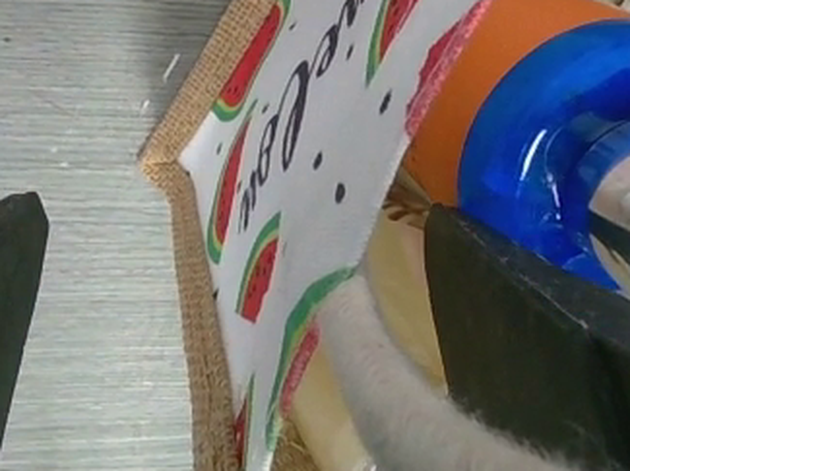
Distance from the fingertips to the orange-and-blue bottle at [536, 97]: 2.4 inches.
